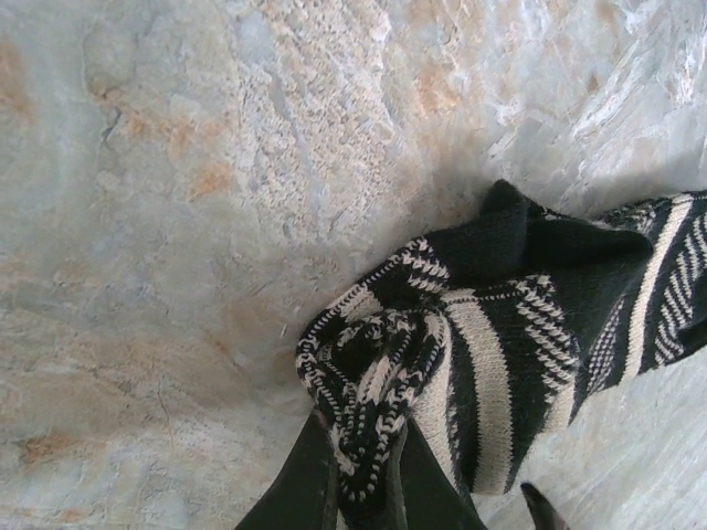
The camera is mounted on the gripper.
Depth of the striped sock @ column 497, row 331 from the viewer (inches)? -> 4.2 inches
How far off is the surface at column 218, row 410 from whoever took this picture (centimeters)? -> 9.6 centimeters
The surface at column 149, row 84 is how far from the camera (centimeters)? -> 6.7 centimeters
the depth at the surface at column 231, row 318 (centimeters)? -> 8.9 centimeters
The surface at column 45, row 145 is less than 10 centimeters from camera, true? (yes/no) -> yes
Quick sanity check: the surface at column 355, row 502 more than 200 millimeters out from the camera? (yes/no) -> no
